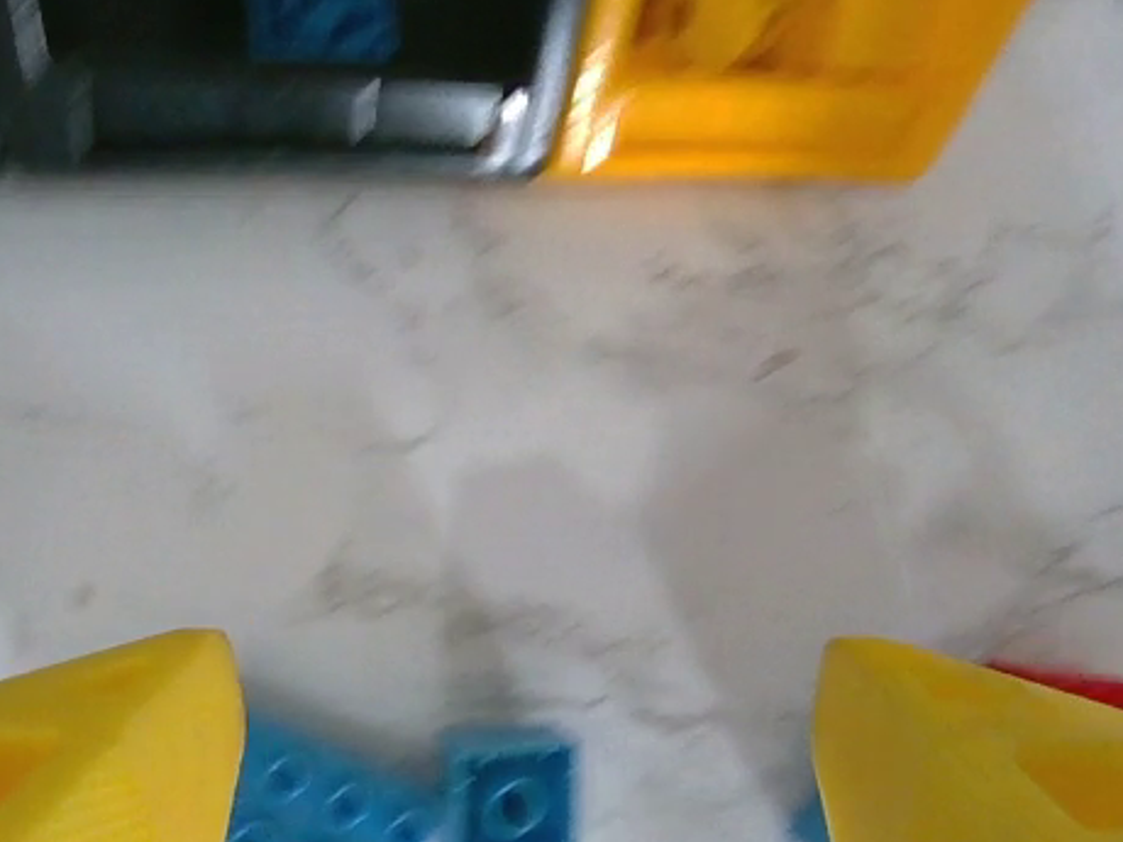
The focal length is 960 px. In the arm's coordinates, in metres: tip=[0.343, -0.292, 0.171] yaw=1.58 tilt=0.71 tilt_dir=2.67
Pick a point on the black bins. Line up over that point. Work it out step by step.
Black bins: pixel (230, 113)
Spot straight below the gripper: (299, 559)
Error right in the picture: about -0.024 m
Error up in the picture: about 0.097 m
Picture right, in the arm's axes = (cos(yaw), sin(yaw)) = (cos(1.58), sin(1.58)) = (-0.009, 1.000)
Picture up, in the arm's axes = (-sin(yaw), cos(yaw)) = (-1.000, -0.009)
Move = error right * picture right + error up * picture up = -0.024 * (-0.009, 1.000) + 0.097 * (-1.000, -0.009) = (-0.097, -0.025) m
Target = tip + move = (0.343, -0.292) + (-0.097, -0.025) = (0.246, -0.317) m
Length of the move = sqrt((-0.097)^2 + (-0.025)^2) = 0.100 m
Lined up before moving (within 0.02 m)? 0.100 >= 0.02, so no
